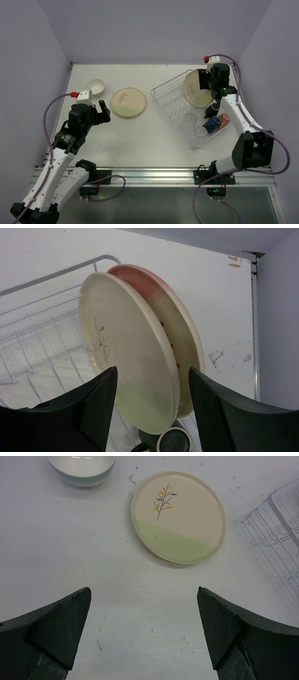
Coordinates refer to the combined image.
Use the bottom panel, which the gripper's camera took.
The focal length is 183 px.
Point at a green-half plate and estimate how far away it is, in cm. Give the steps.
Pixel: (179, 516)
Endpoints: (151, 475), (204, 558)
Size in pixels = √((204 - 151)² + (558 - 475)²) = 98 px
Real size ≈ 20.9 cm
Distance = focal length · real size / size in pixels = 183 · 20.9 / 98 = 39.0 cm
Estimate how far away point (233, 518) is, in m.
0.428
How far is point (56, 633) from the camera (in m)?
0.096
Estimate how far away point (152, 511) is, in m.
0.370
